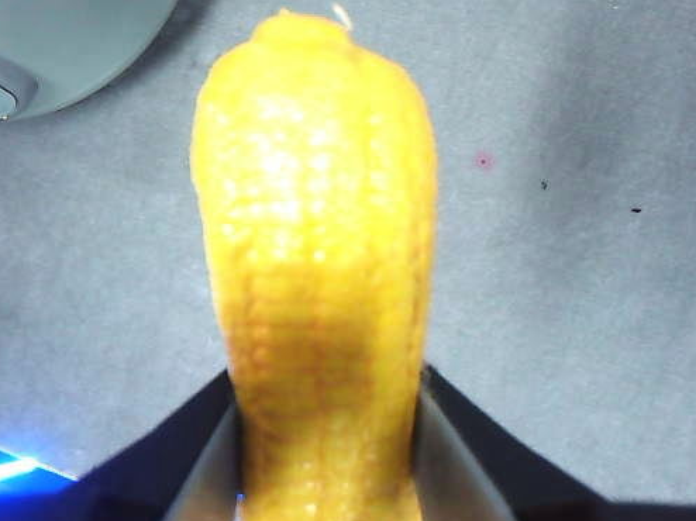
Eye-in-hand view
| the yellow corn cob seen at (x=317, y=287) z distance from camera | 10.6cm. |
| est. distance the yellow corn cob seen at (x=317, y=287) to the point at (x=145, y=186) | 30.6cm. |
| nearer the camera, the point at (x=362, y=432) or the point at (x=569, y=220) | The point at (x=362, y=432). |
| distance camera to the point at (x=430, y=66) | 38.0cm. |
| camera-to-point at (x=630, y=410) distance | 36.5cm. |
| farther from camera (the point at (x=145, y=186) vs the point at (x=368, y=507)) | The point at (x=145, y=186). |
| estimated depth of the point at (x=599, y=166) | 37.3cm. |
